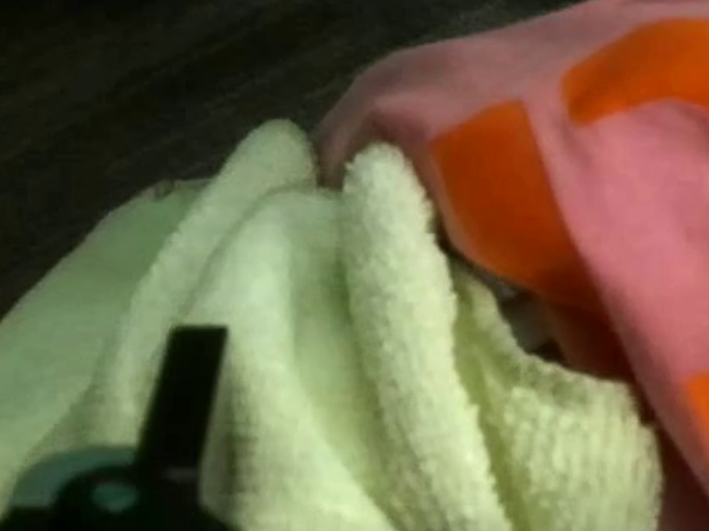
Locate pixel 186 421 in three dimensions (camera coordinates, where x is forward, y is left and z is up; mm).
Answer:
(132, 18, -16)

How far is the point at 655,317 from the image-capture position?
6.00 inches

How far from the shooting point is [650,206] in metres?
0.156

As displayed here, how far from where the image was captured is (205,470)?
134mm

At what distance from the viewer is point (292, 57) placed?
48.91 inches

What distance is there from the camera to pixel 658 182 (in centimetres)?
15.7

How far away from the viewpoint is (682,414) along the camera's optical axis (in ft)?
0.503

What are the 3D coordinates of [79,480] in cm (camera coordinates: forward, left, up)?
(11.6, 2.5, -2.0)

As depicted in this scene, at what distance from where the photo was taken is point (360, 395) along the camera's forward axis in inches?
6.22

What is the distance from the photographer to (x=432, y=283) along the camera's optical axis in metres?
0.158

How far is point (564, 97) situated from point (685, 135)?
1.6 cm

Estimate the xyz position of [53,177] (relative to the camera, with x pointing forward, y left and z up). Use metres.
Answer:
(1.285, 0.312, 0.091)

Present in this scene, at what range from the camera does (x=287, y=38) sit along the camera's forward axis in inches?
48.89

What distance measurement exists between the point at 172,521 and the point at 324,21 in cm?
115.4

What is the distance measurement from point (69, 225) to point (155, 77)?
0.178 m
